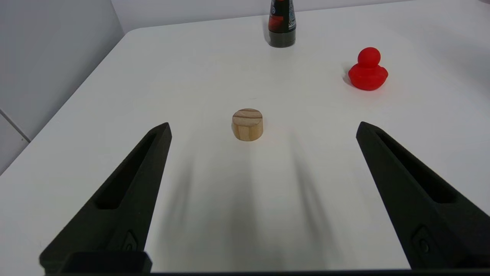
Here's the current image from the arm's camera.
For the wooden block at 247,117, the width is 3.1 cm.
